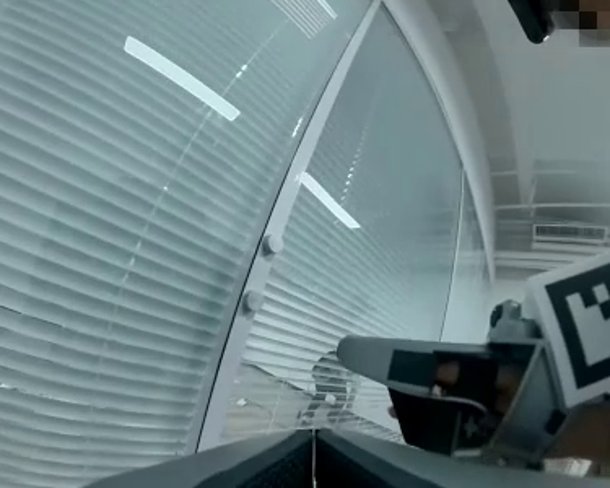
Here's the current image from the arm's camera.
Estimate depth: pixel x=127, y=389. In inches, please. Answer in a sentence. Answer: The camera is 10 in from pixel x=127, y=389.
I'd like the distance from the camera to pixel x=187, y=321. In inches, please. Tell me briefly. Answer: 13 in, roughly.
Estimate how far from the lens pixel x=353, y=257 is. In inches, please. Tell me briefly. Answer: 24 in from the camera.
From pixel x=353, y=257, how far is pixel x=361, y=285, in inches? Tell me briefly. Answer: Somewhere around 3 in.
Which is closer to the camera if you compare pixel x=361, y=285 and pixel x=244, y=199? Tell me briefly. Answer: pixel x=244, y=199
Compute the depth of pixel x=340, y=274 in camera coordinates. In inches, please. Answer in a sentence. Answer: The depth is 23 in.
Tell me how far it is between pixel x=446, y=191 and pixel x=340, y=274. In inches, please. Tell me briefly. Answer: Roughly 40 in.
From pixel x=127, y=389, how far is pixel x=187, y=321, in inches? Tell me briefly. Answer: Close to 5 in.
